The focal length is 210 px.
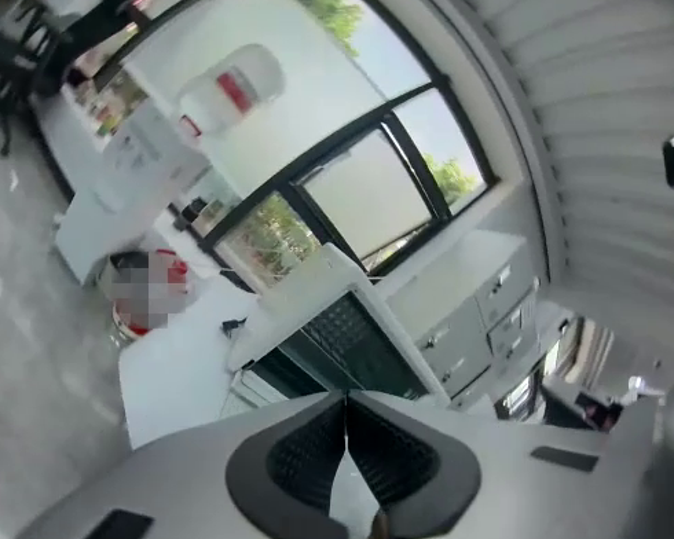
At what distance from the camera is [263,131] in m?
1.213

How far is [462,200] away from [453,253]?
718 millimetres

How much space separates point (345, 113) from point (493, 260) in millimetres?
1319

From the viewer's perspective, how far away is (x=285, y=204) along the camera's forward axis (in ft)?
4.508

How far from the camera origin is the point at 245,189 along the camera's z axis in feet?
4.230

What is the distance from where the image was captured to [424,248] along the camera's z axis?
1488mm

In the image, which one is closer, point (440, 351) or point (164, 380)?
point (164, 380)

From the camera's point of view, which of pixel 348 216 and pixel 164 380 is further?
pixel 348 216

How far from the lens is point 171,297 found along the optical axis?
2.258 feet

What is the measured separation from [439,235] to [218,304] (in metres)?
1.523

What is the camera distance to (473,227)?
127.4 cm

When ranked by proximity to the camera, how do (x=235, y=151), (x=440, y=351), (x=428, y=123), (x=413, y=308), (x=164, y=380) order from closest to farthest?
(x=164, y=380) → (x=440, y=351) → (x=413, y=308) → (x=235, y=151) → (x=428, y=123)

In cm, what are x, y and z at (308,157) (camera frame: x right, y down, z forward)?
(-17.5, -69.6, 121.9)

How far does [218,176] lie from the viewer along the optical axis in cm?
123.2

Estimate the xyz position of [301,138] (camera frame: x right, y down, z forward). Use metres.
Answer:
(-0.234, -0.876, 1.274)

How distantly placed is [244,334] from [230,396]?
0.366ft

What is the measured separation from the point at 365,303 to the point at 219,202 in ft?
4.537

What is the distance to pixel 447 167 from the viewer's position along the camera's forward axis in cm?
152.9

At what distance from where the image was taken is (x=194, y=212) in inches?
43.18

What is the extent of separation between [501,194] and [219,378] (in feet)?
6.548

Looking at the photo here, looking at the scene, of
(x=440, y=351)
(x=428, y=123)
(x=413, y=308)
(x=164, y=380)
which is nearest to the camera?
(x=164, y=380)

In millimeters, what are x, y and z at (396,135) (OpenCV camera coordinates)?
(411, -957, 1323)

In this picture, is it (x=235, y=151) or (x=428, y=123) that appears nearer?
(x=235, y=151)
